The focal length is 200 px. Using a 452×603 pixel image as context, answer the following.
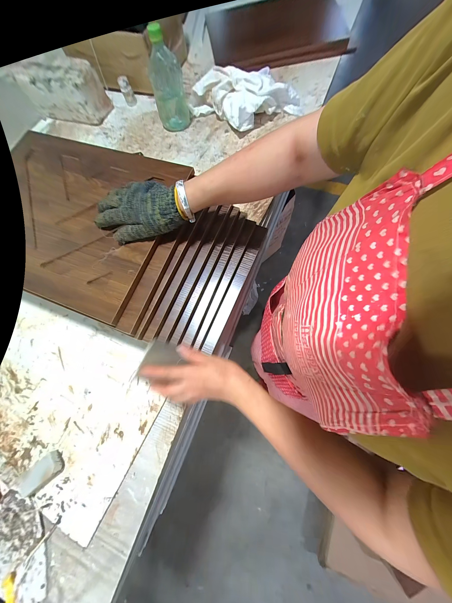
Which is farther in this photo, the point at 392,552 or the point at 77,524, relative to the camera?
the point at 77,524

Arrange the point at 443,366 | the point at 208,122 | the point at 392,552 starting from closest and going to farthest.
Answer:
the point at 443,366 < the point at 392,552 < the point at 208,122

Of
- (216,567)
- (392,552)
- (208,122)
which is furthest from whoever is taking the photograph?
(216,567)

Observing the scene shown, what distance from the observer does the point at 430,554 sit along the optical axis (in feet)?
0.472

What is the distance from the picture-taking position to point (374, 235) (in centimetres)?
16.9

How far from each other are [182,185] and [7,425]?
1.895 feet

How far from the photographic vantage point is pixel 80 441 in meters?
0.385

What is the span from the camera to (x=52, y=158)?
1.458 ft

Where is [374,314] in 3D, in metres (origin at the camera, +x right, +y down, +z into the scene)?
(0.118, 0.010, 0.159)

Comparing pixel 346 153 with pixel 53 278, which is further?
pixel 53 278

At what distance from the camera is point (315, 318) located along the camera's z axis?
19.8cm

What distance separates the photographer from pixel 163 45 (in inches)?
18.23

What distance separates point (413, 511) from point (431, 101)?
318mm

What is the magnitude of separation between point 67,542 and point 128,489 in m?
0.123

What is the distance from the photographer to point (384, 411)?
14.1 cm

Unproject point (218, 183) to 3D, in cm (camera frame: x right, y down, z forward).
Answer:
(-1.1, -18.2, 30.8)

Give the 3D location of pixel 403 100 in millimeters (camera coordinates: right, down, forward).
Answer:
(146, -164, 164)

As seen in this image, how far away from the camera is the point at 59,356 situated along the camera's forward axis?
0.439 metres

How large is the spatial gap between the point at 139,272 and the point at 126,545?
464 millimetres

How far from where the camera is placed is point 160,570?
1024mm

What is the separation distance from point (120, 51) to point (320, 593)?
2.290 metres

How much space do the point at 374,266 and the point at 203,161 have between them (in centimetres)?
55.8

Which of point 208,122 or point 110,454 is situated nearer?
point 110,454
